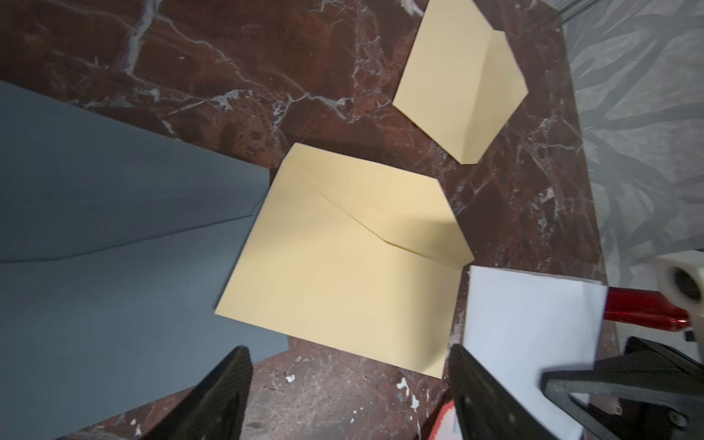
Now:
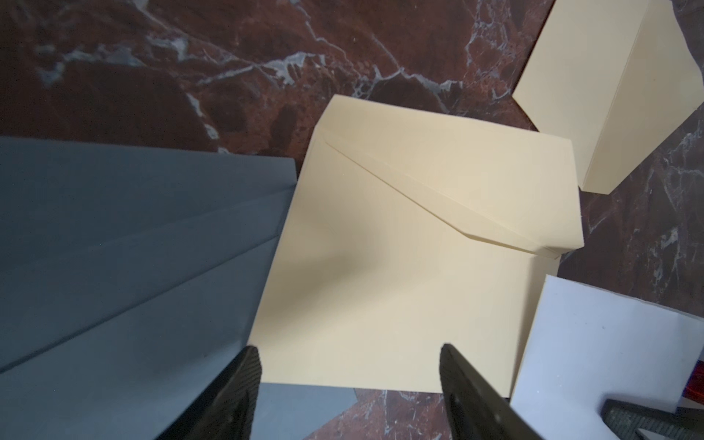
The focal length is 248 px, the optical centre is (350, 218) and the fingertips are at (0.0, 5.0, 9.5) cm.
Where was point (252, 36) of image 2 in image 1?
[202, 83]
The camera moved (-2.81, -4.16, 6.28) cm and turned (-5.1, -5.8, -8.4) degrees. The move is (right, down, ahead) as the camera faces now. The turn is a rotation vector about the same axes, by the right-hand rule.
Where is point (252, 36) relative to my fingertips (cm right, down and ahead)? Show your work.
In image 1: (202, 83)
Lens distortion: small
Corrected for the turn = (202, 83) rotated by (5.1, 5.8, 8.4) degrees = (249, 42)
Shift in y = 42 - 36 = 6 px, too small to triangulate
Depth by eye ≈ 10.5 cm
Right of the camera ≈ -4.2 cm
Down from the camera ≈ -7.3 cm
From the fingertips = (right, down, depth) - fingertips = (-4.2, -7.3, 10.5) - (0.0, 5.0, 9.5) = (-4.2, -12.3, 1.0) cm
If I closed now, would that point be between the fingertips? no
